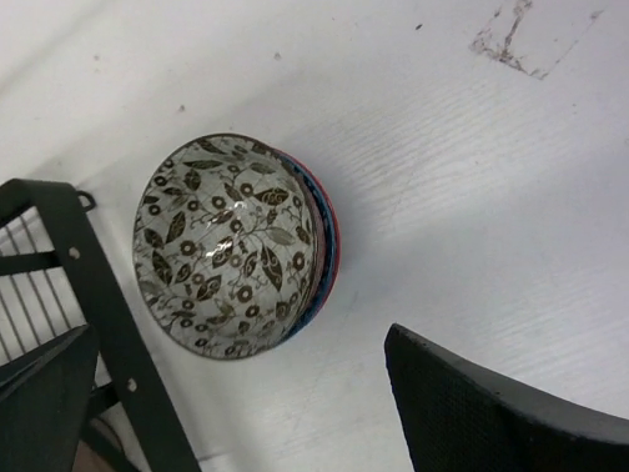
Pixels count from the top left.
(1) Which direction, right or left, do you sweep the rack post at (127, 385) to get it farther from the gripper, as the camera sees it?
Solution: left
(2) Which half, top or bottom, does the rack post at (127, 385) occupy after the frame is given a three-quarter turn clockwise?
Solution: bottom
